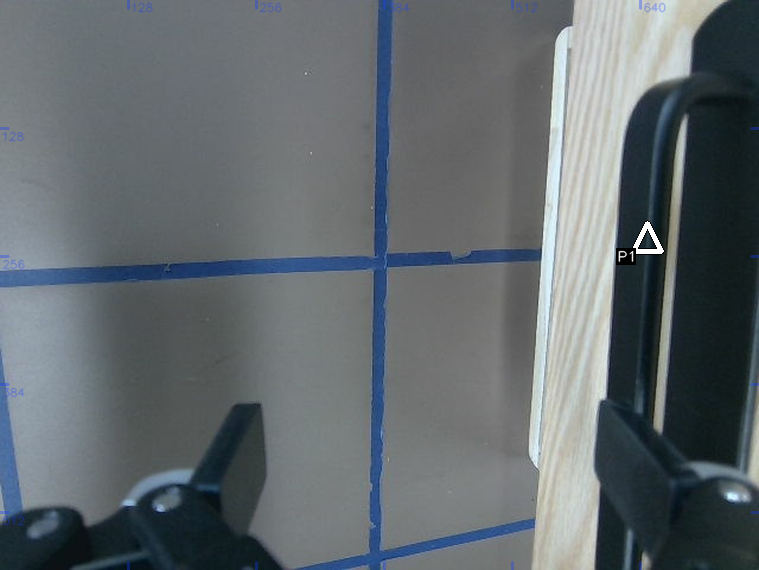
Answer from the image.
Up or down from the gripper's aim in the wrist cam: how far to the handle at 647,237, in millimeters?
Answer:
53 millimeters up
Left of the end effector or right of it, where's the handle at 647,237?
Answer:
right
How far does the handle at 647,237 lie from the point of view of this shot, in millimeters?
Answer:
138 millimeters
